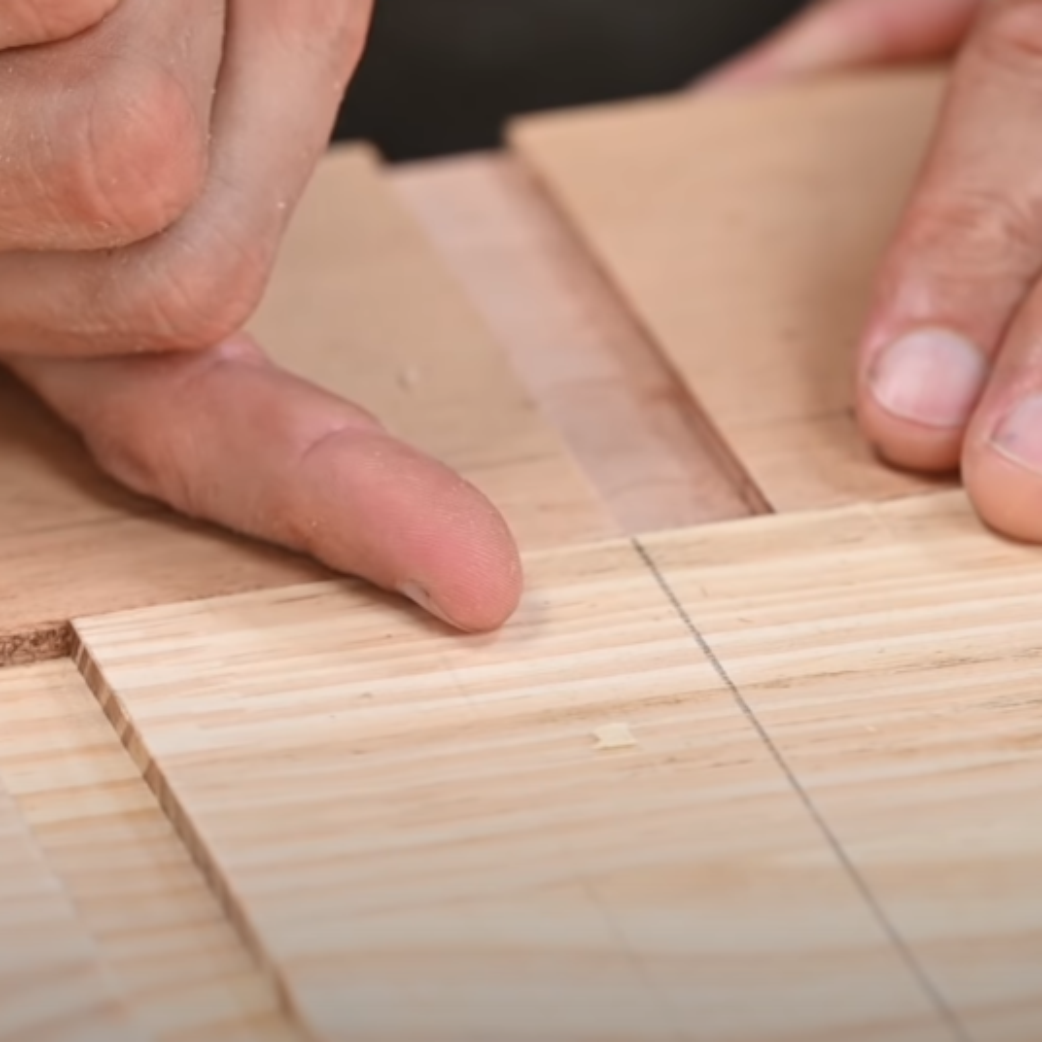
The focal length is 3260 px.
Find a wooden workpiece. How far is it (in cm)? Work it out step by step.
Position in the image: (755, 253)
Edges: (683, 102), (854, 500)
Size in the image = sqrt((854 - 683)^2 + (500 - 102)^2) = 433 px
Real size ≈ 5.7 cm
Distance = focal length * real size / size in the image = 3260 * 5.7 / 433 = 42.9 cm
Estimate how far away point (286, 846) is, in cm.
31.7
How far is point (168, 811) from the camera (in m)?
0.325
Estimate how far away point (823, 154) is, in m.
0.448
